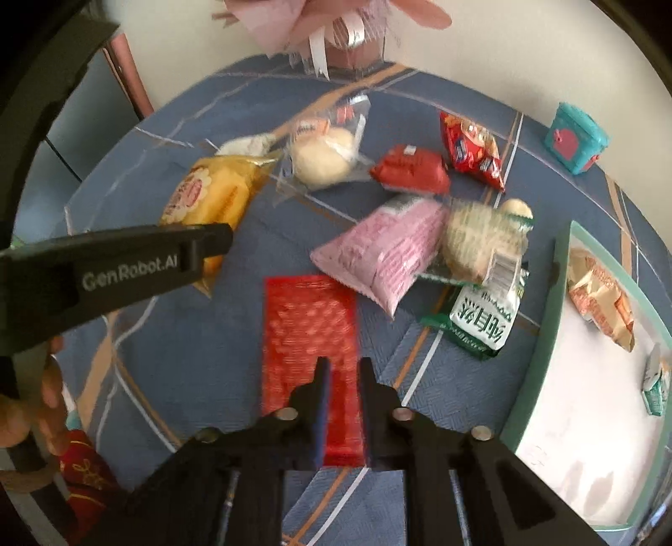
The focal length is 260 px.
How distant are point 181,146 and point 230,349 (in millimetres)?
284

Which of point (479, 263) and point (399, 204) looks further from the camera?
point (399, 204)

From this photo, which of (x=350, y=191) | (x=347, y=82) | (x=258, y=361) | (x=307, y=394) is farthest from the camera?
(x=347, y=82)

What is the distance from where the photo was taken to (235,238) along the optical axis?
0.186 meters

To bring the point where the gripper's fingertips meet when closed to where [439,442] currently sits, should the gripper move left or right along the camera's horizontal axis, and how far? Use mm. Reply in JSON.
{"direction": "right", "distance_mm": 28}

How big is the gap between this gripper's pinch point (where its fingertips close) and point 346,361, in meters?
0.015

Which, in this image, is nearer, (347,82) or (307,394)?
(307,394)

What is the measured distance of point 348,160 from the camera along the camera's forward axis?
0.560 ft

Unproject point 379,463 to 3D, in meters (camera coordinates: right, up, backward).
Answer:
(0.011, -0.050, -0.064)

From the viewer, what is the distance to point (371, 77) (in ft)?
0.969

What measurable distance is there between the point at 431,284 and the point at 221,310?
0.473 feet

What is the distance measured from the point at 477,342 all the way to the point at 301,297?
11.1 cm

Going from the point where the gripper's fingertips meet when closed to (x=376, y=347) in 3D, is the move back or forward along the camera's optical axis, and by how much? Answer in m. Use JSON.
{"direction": "forward", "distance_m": 0.023}

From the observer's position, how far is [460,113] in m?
0.247

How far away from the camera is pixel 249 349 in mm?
154

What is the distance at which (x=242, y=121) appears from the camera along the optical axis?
254 mm

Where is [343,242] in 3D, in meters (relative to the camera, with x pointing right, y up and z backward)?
(0.002, 0.031, -0.146)

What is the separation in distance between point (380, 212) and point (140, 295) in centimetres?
13.6

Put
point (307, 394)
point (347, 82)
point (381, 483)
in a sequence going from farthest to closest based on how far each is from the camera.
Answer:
1. point (347, 82)
2. point (381, 483)
3. point (307, 394)

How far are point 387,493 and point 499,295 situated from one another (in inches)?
5.15

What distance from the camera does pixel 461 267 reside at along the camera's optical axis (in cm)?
12.7

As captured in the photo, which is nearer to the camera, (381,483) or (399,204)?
(381,483)

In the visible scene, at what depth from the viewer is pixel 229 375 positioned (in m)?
0.148

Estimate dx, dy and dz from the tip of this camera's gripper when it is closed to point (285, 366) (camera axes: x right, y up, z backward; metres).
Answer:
(-0.033, -0.005, -0.016)

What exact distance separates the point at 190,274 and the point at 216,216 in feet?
0.253

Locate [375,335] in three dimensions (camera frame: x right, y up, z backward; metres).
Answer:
(0.021, -0.024, -0.155)

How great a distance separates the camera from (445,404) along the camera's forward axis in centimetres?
13.7
